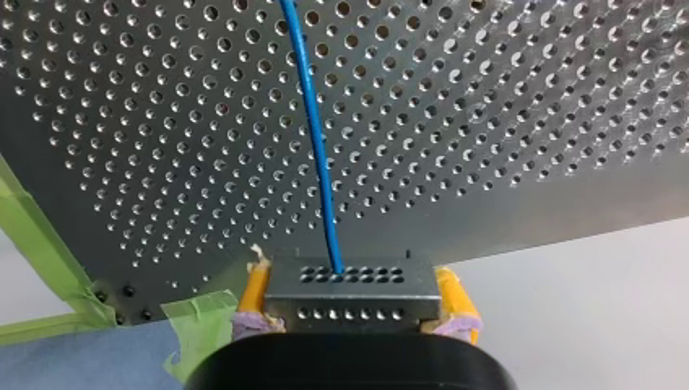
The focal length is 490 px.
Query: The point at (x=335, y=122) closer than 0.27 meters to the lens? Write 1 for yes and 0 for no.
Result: 0
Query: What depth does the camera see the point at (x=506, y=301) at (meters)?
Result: 0.439
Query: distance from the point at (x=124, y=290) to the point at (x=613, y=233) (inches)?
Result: 16.4
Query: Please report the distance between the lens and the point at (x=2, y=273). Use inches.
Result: 17.3
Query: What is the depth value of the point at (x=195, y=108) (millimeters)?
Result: 343
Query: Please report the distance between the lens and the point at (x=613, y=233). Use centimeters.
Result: 39.3
